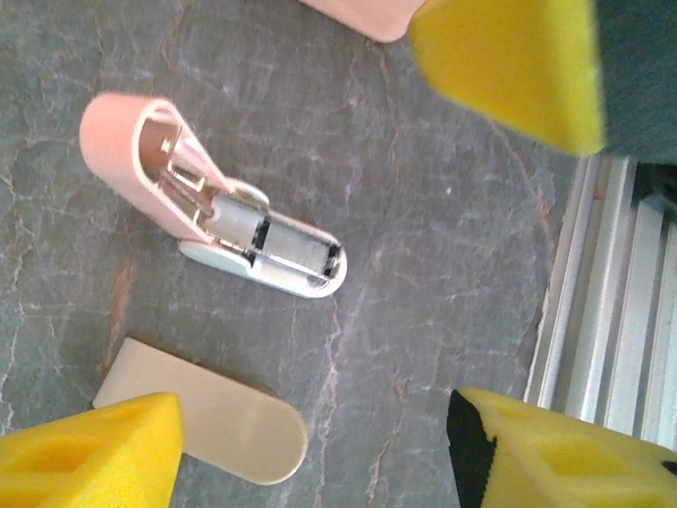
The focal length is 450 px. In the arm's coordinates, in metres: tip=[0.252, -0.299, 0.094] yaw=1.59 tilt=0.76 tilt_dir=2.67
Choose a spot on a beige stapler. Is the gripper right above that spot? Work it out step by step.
Beige stapler: at (214, 412)
Going straight down, the gripper lands at: (257, 391)
Offset right in the picture ~ -0.012 m
Offset up in the picture ~ -0.006 m
Picture right, in the arm's axes = (cos(yaw), sin(yaw)) = (cos(1.59), sin(1.59)) = (-0.019, 1.000)
Picture up, in the arm's axes = (-sin(yaw), cos(yaw)) = (-1.000, -0.019)
Move = offset right * picture right + offset up * picture up = -0.012 * (-0.019, 1.000) + (-0.006) * (-1.000, -0.019) = (0.006, -0.012) m
New position = tip + move = (0.252, -0.299) + (0.006, -0.012) = (0.258, -0.311) m
Distance to move = sqrt(0.006**2 + (-0.012)**2) = 0.013 m
Lined up (within 0.02 m)? 0.013 < 0.02, so yes
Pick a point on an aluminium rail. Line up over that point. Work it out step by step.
Aluminium rail: at (615, 303)
Going straight down, the gripper lands at: (257, 391)
Offset right in the picture ~ 0.224 m
Offset up in the picture ~ 0.033 m
Picture right, in the arm's axes = (cos(yaw), sin(yaw)) = (cos(1.59), sin(1.59)) = (-0.019, 1.000)
Picture up, in the arm's axes = (-sin(yaw), cos(yaw)) = (-1.000, -0.019)
Move = offset right * picture right + offset up * picture up = 0.224 * (-0.019, 1.000) + 0.033 * (-1.000, -0.019) = (-0.037, 0.223) m
New position = tip + move = (0.252, -0.299) + (-0.037, 0.223) = (0.215, -0.076) m
Distance to move = sqrt((-0.037)**2 + 0.223**2) = 0.226 m
Lined up before the move (within 0.02 m)? 0.226 >= 0.02, so no
